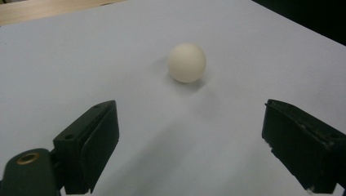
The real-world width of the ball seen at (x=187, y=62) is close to 37 mm.
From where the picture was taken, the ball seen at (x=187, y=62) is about 165 mm away.
